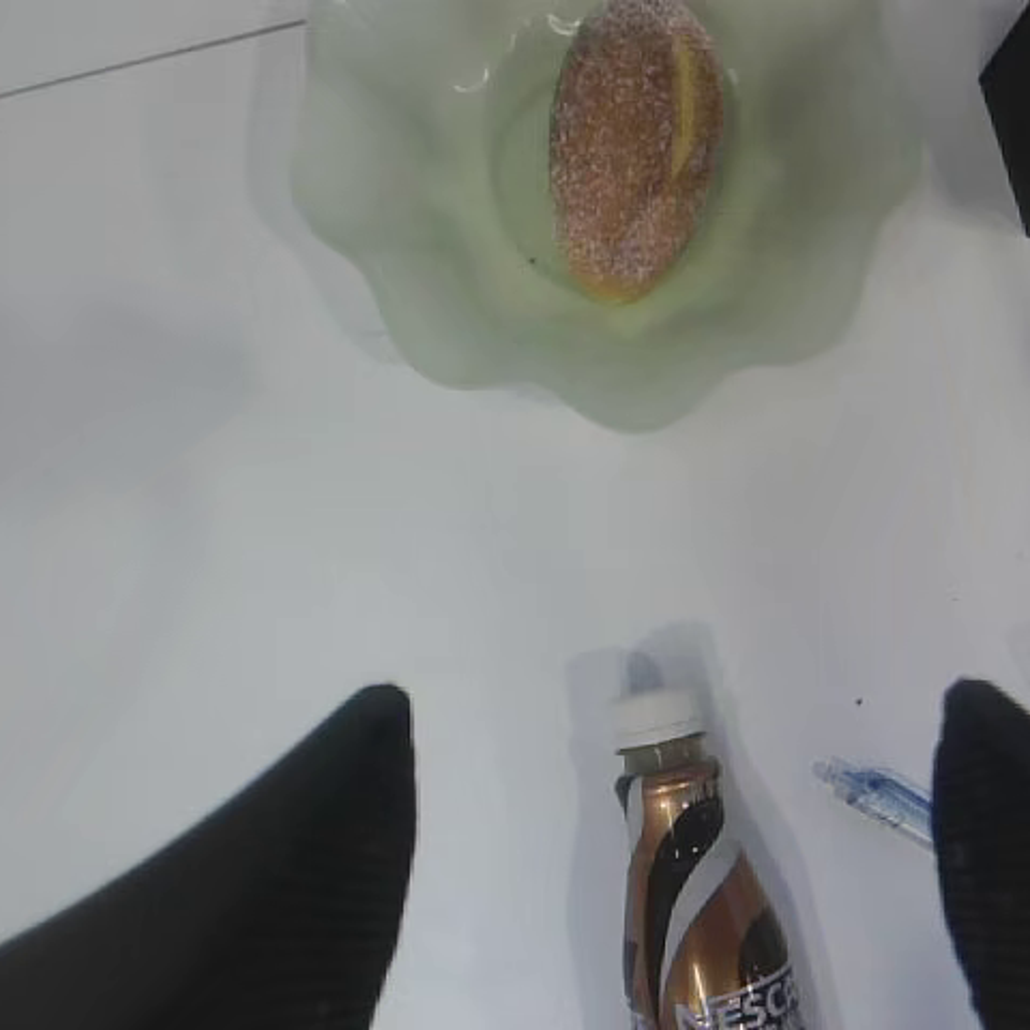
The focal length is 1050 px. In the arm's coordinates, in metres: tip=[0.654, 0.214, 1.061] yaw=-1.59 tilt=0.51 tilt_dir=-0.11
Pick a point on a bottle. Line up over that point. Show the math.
Bottle: at (696, 889)
Where the gripper would land: (627, 663)
Offset right in the picture ~ 0.022 m
Offset up in the picture ~ -0.071 m
Picture right, in the arm's axes = (cos(yaw), sin(yaw)) = (cos(-1.59), sin(-1.59)) = (-0.019, -1.000)
Picture up, in the arm's axes = (-sin(yaw), cos(yaw)) = (1.000, -0.019)
Move = offset right * picture right + offset up * picture up = 0.022 * (-0.019, -1.000) + (-0.071) * (1.000, -0.019) = (-0.071, -0.021) m
New position = tip + move = (0.654, 0.214) + (-0.071, -0.021) = (0.583, 0.193) m
Length of the move = sqrt((-0.071)**2 + (-0.021)**2) = 0.074 m
Lined up already (within 0.02 m)? 0.074 >= 0.02, so no
